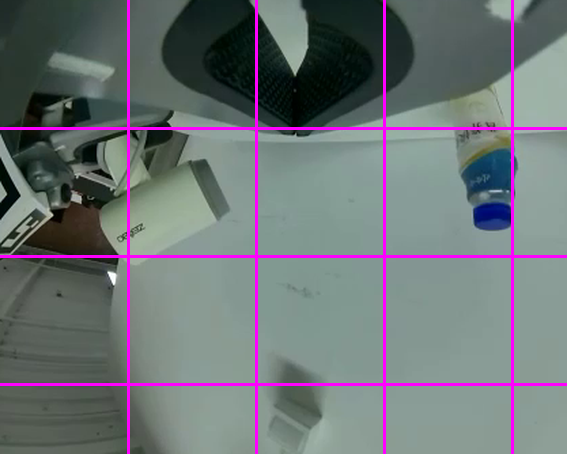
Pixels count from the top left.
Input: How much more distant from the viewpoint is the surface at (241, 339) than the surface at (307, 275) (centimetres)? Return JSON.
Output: {"estimate_cm": 6.7}
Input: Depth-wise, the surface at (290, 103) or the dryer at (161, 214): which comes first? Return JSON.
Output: {"estimate": "surface at (290, 103)"}
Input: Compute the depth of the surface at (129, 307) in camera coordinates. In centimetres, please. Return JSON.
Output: {"estimate_cm": 111.7}
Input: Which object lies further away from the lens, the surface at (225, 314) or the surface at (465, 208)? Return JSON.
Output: {"estimate": "surface at (225, 314)"}
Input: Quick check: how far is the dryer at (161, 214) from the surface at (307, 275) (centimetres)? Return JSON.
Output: {"estimate_cm": 29.8}
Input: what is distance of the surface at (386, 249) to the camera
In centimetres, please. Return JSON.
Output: {"estimate_cm": 31.7}
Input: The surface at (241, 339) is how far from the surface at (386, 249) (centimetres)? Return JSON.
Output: {"estimate_cm": 39.5}
